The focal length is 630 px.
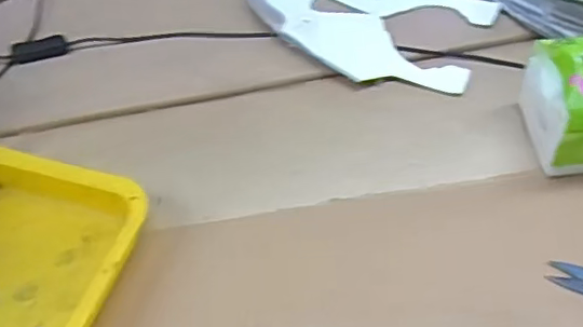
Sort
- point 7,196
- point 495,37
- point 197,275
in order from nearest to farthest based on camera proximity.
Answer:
point 197,275
point 7,196
point 495,37

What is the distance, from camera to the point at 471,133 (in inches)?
23.93

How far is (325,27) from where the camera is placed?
673mm

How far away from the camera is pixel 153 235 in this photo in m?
0.559

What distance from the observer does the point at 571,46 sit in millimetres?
501

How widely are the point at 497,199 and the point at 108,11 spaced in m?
0.485

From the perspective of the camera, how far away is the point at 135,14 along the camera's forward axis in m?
0.735

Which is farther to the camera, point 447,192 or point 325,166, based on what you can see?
point 325,166

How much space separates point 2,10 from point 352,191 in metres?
0.469

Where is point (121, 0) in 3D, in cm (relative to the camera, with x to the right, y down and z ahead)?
(-19.9, -19.2, 74.8)

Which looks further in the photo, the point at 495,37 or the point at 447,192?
the point at 495,37

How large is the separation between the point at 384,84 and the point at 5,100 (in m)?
0.395

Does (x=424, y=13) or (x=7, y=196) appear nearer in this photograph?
(x=7, y=196)

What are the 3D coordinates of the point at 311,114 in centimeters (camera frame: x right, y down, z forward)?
(2.1, -4.9, 63.6)

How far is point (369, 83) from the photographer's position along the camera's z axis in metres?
0.639

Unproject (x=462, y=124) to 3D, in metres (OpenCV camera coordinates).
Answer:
(0.168, -0.038, 0.613)

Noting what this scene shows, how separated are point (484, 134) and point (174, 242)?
1.009 feet

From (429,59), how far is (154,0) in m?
0.326

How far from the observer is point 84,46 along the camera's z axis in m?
0.701

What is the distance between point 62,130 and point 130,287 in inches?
8.27

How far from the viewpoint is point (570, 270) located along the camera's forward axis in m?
0.499

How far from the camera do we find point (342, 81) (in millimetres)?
648

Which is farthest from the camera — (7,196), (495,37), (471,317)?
(495,37)
